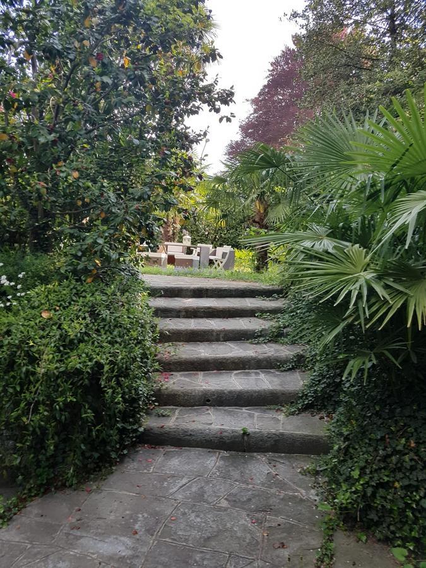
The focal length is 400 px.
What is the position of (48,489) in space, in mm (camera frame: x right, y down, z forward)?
(-1127, 1405, 2723)

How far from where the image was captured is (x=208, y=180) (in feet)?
22.4

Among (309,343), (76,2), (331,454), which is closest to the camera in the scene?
(331,454)

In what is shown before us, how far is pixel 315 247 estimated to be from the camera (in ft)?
8.23

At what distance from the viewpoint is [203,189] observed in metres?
7.63

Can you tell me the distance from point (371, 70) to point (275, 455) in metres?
8.40

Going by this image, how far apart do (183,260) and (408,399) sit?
32.5 feet

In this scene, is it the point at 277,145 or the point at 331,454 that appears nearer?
the point at 331,454

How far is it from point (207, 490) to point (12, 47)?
12.4 feet

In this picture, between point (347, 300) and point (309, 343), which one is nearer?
point (347, 300)

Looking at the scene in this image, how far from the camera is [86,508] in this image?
2502 millimetres

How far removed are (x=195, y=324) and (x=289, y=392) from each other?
5.50 ft

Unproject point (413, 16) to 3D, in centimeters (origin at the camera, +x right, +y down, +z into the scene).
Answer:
(405, -540, 804)

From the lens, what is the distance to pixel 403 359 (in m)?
2.47

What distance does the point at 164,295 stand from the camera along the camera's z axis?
5973 millimetres

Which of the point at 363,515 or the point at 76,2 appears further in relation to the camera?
the point at 76,2

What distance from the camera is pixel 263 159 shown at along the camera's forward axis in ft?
11.1

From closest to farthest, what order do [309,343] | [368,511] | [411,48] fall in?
[368,511], [309,343], [411,48]

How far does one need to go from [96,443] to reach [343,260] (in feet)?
6.94

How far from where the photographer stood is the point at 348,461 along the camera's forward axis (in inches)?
97.3

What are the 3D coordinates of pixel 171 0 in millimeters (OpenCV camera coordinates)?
(-392, -2663, 3744)

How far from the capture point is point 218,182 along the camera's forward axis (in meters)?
6.52

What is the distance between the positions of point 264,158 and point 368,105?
548cm
